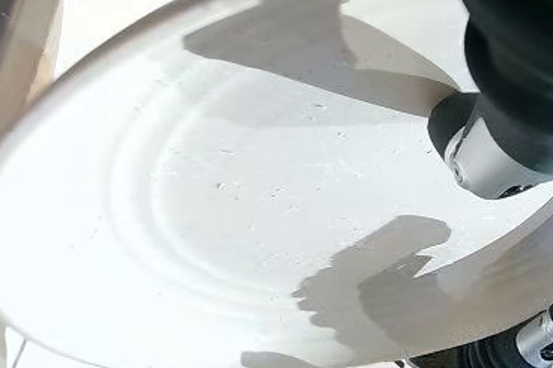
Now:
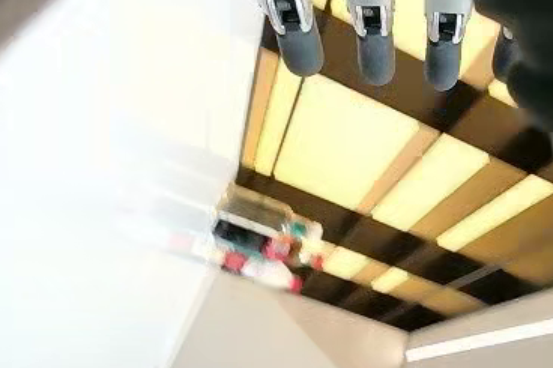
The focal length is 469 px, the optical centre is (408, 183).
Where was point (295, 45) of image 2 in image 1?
moved
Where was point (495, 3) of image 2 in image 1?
on the gripper
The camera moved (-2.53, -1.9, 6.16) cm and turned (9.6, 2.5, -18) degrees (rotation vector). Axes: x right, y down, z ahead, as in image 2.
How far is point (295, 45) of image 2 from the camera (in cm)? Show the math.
Match in image 1: it moved, so can't triangulate
Estimated depth ≈ 16.7 cm
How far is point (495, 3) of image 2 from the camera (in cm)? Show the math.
Match in image 1: it moves with the camera, so can't triangulate
Estimated depth ≈ 7.0 cm
